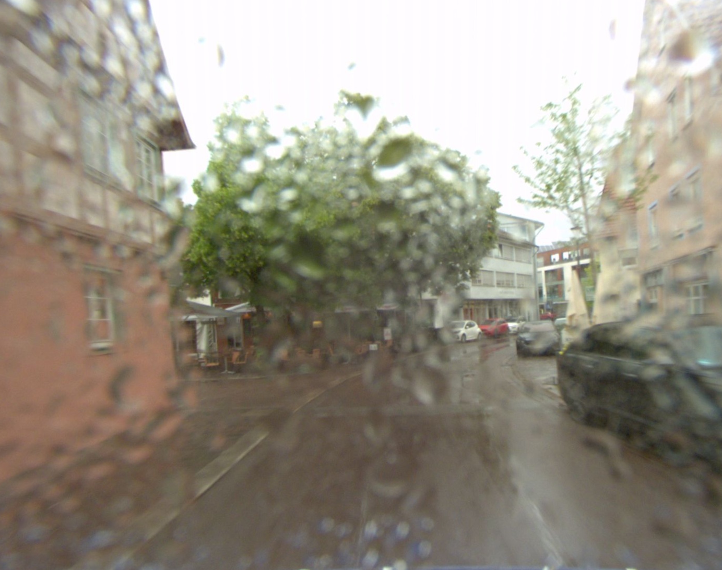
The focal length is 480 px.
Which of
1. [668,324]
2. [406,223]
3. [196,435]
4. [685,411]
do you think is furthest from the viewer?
[406,223]

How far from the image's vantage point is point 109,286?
7850 mm

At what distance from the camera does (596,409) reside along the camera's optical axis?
5.79 meters

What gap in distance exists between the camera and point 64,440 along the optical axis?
6.23 m

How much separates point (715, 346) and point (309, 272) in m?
15.9

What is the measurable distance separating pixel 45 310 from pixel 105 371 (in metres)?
1.53

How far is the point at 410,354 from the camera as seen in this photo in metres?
23.0

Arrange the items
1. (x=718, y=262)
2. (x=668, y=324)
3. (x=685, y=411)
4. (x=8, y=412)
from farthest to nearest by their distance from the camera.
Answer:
(x=668, y=324), (x=718, y=262), (x=8, y=412), (x=685, y=411)

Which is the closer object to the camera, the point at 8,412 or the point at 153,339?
the point at 8,412

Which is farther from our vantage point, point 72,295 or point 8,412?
point 72,295

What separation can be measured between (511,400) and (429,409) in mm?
1909

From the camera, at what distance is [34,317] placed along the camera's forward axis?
5984 mm

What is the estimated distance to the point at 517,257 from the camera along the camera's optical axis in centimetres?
4855

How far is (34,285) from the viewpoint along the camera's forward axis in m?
6.07

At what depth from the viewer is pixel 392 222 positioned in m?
18.1

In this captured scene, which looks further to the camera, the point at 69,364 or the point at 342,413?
the point at 342,413

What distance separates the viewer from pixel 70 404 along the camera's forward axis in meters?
6.42

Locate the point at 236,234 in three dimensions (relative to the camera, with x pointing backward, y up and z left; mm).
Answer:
(-15087, 1465, 3758)

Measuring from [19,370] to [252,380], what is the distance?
11.2 meters

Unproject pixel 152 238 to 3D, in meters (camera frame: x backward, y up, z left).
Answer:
(-9.04, 0.80, 3.75)

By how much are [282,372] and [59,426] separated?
1212 cm

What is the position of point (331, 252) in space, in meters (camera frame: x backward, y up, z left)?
(-17.48, 1.09, 0.97)

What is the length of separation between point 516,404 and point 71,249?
7.96 meters
